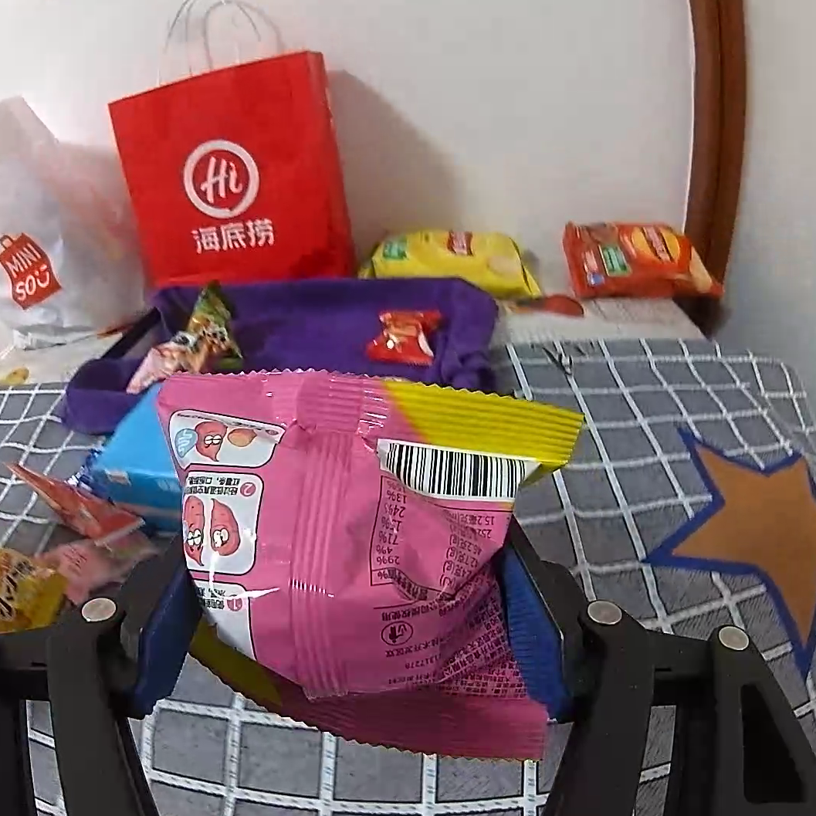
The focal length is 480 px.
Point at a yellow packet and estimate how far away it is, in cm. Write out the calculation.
Pixel: (486, 260)
Endpoints: (377, 247), (528, 270)
Apparent span = sqrt((528 - 377)^2 + (270 - 247)^2) = 153 px
True span ≈ 16.5 cm
Distance = focal length * true span / apparent span = 480 * 16.5 / 153 = 51.8 cm
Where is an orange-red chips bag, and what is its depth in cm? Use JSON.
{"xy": [614, 260], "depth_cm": 45.9}
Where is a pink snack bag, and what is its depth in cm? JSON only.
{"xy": [349, 508], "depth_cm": 8.7}
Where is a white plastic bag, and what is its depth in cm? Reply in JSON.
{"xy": [49, 250], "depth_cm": 45.3}
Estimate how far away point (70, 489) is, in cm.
26.6
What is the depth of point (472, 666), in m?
0.088
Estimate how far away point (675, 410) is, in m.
0.304
